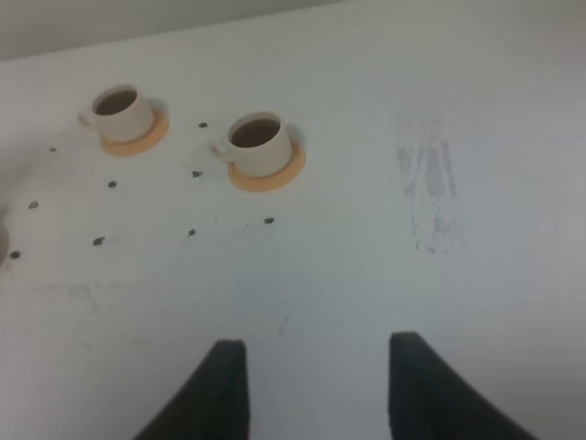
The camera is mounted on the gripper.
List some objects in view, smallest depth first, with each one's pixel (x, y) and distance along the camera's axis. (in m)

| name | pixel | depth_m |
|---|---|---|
| round wooden coaster | [296, 164] | 0.510 |
| white coffee cup | [257, 144] | 0.510 |
| white coffee cup | [121, 114] | 0.550 |
| round wooden coaster | [160, 123] | 0.594 |

